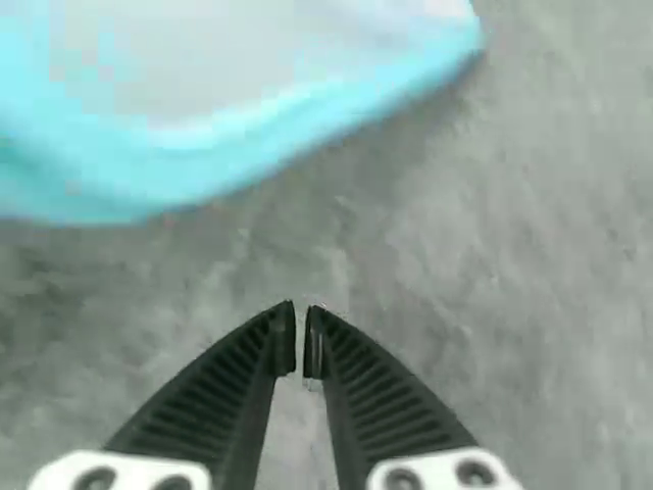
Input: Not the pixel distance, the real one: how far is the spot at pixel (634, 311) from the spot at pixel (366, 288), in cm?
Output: Approximately 13.4 cm.
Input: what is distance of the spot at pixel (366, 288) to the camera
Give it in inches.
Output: Its depth is about 7.9 in.
